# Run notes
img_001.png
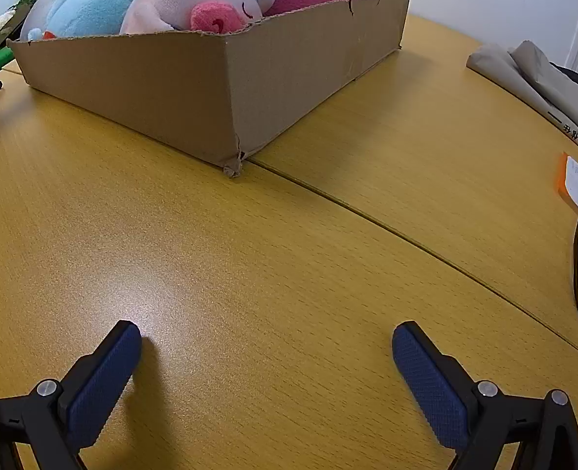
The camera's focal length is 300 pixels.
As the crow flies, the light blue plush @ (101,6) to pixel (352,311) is 37.5 centimeters.
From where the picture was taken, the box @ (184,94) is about 13.8 centimeters away.
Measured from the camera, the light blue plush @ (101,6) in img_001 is 20.9 centimeters away.
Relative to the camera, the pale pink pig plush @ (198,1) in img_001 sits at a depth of 15.5 centimeters.
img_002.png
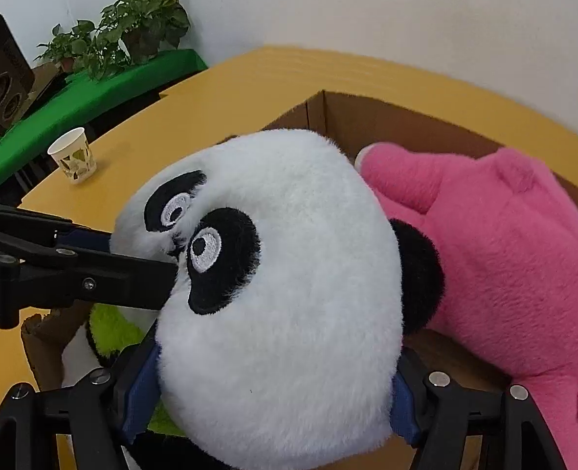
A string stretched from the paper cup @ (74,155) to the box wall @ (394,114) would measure 41.0 centimeters.
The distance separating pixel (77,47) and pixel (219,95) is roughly 85.9 centimeters.
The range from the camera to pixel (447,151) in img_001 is 20.2 centimeters.
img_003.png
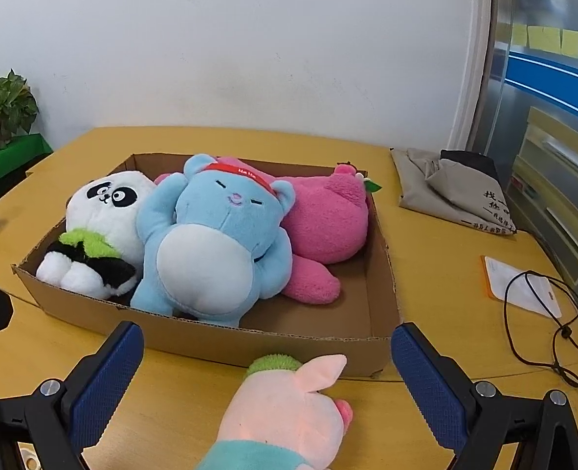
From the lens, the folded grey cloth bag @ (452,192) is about 59.1 centimeters away.
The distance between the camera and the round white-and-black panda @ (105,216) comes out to 28.2 centimeters.
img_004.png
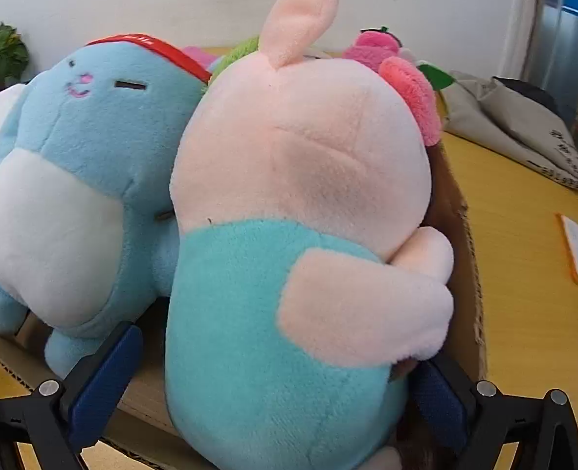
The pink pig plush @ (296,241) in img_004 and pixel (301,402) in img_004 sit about 3.9 centimeters from each other.
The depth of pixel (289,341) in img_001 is 11.7 centimeters.
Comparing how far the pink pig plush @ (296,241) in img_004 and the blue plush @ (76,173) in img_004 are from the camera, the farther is the blue plush.
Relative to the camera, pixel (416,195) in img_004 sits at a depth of 8.2 centimeters.
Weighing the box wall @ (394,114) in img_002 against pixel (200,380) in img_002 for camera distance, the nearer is pixel (200,380) in img_002.
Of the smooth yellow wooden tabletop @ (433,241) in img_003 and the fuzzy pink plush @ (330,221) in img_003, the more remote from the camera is the smooth yellow wooden tabletop.
